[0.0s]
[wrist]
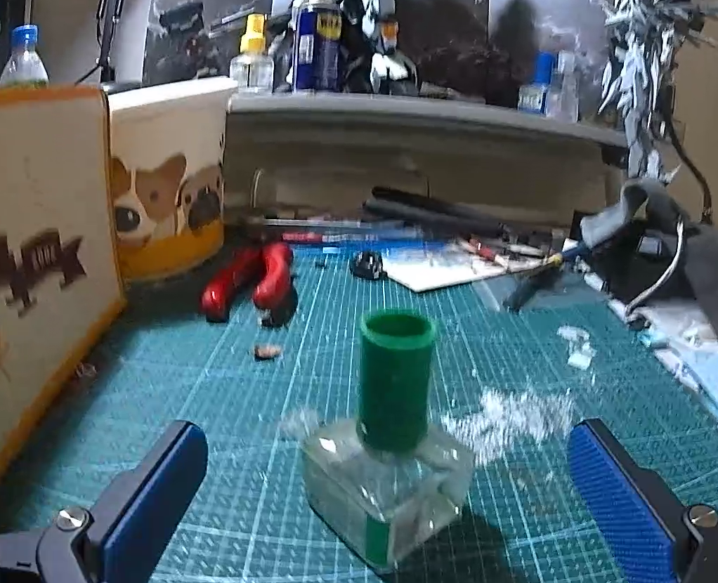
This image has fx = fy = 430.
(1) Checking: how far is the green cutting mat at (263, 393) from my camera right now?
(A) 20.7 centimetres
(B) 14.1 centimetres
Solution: A
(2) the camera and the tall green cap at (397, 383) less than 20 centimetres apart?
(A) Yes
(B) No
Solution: A
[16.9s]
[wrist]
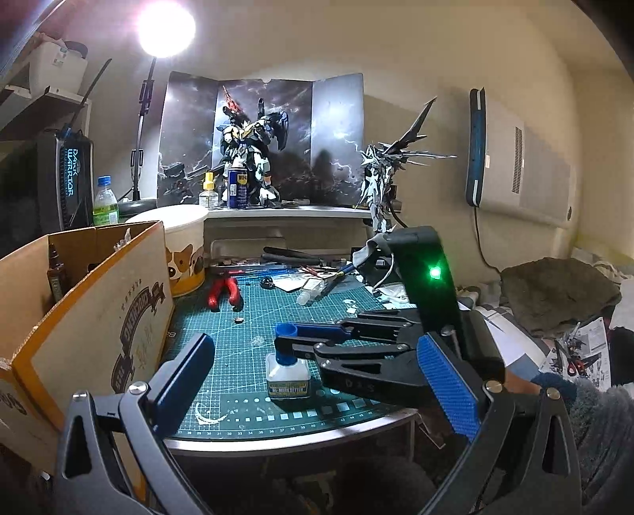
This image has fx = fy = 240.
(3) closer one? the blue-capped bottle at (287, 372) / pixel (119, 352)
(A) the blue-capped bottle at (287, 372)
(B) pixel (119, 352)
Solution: B
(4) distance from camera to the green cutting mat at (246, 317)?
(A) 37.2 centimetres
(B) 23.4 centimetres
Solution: A
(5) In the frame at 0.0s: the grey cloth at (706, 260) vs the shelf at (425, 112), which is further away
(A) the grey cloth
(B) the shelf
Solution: B
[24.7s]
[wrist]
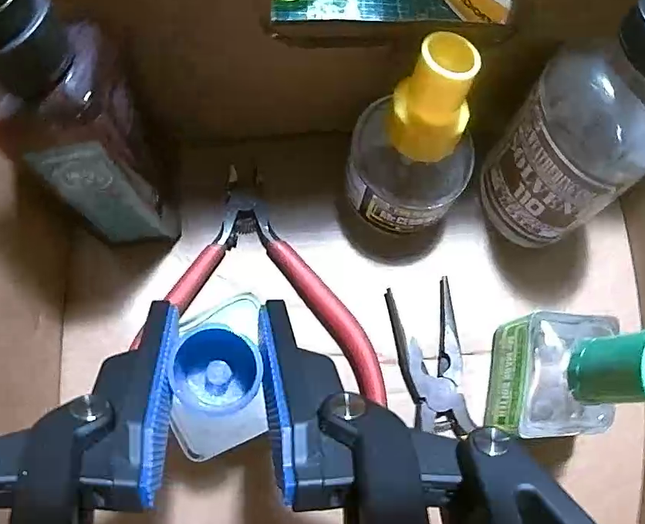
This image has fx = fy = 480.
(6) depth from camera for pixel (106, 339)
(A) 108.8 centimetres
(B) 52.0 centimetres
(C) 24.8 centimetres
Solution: C
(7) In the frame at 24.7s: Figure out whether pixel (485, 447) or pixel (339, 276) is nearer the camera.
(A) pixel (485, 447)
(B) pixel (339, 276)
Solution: A
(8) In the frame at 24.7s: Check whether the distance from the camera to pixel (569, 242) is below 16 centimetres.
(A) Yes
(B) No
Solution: B
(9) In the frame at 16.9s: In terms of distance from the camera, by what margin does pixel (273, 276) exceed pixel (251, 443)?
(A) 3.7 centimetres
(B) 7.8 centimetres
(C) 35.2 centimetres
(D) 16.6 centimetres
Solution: C
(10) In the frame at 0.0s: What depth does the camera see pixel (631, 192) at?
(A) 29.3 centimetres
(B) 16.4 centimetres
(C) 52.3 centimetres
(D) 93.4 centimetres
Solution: A
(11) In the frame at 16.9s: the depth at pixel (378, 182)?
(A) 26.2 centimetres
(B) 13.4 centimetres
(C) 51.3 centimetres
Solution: C
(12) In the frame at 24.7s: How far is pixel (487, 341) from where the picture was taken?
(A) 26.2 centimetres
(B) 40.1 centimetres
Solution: A
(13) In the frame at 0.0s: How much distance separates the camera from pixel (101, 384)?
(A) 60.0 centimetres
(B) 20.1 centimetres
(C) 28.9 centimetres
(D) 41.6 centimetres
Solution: B
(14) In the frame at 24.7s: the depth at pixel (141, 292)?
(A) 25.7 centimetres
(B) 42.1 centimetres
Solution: A
